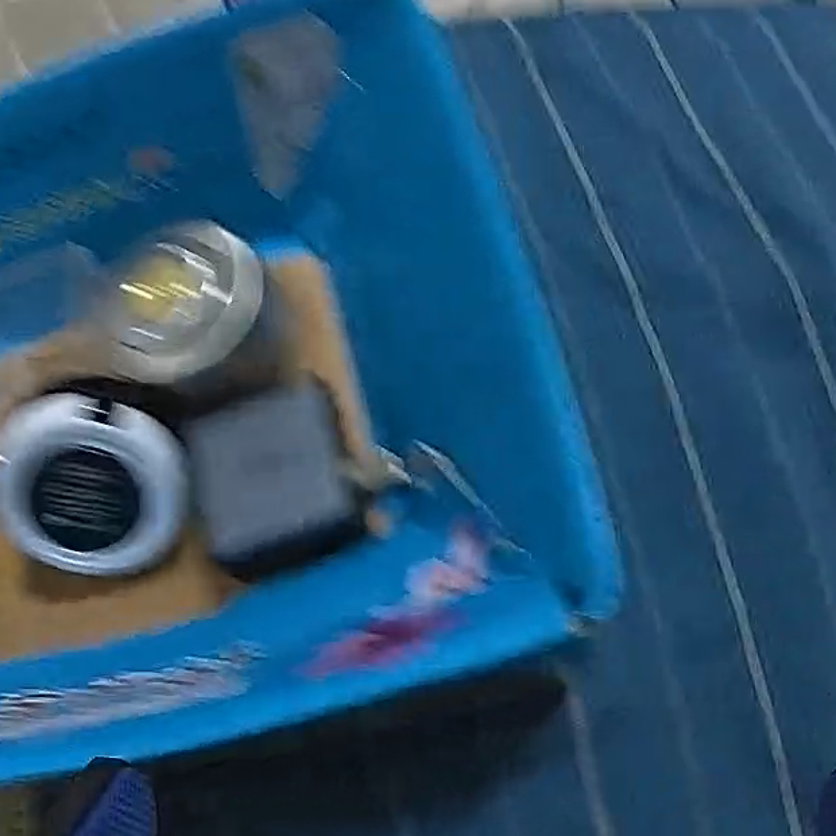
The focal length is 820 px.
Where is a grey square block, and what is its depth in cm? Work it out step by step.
Position in the image: (275, 471)
Edges: (240, 400), (304, 563)
Apparent size = √((304 - 240)² + (563 - 400)²) = 175 px
True size ≈ 6.1 cm
Distance = focal length × true size / apparent size = 820 × 6.1 / 175 = 28.6 cm
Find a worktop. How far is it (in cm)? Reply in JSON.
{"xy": [747, 417], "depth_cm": 29.7}
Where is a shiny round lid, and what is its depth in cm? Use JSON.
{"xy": [184, 298], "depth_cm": 26.9}
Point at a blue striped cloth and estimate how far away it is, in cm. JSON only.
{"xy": [815, 363], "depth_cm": 30.2}
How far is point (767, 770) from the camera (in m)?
0.261
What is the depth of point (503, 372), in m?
0.213
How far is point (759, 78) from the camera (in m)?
0.346
